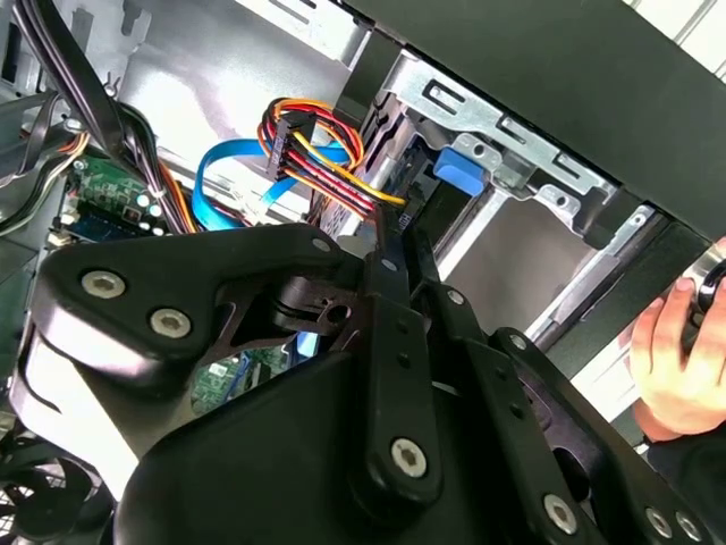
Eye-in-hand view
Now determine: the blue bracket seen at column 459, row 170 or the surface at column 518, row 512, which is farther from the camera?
The blue bracket seen at column 459, row 170
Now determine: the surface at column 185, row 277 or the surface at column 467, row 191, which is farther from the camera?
The surface at column 467, row 191
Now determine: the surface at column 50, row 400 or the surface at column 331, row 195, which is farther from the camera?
The surface at column 331, row 195
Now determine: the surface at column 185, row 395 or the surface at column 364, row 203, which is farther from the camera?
The surface at column 364, row 203
